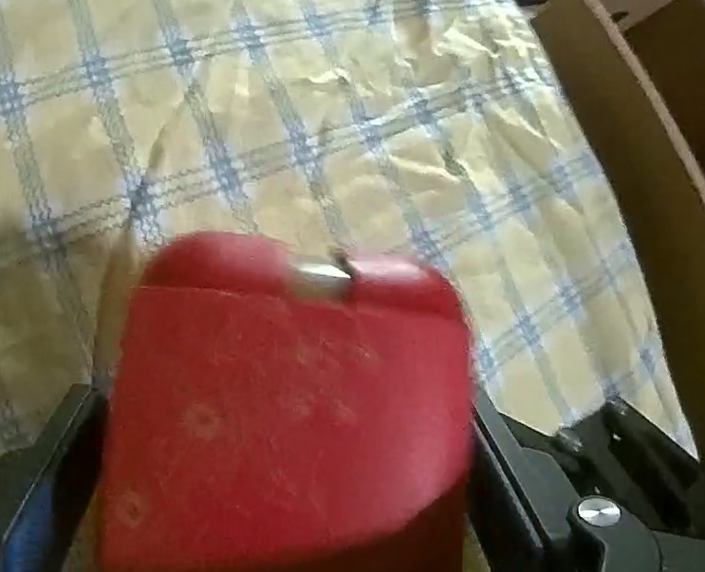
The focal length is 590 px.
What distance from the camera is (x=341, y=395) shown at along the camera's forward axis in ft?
0.296

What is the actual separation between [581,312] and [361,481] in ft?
0.580

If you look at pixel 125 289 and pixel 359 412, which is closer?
pixel 359 412

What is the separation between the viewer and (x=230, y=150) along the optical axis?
178 millimetres

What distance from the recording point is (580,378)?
227 mm

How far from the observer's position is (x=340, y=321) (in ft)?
0.305

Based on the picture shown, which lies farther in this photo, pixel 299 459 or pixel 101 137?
pixel 101 137

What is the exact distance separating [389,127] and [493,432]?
13.9cm

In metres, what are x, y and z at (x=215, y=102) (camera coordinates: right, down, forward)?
(-0.044, -0.060, 0.180)

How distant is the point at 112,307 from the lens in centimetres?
15.1

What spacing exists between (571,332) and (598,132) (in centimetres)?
12.4

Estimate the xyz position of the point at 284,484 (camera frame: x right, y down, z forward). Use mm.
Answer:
(-10, 30, 85)

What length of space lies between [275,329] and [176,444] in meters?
0.024

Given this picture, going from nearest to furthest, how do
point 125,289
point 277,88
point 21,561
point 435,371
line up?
1. point 21,561
2. point 435,371
3. point 125,289
4. point 277,88

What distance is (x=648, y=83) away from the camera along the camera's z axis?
262mm

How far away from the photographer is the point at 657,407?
9.48 inches

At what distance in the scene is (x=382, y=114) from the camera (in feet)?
0.691
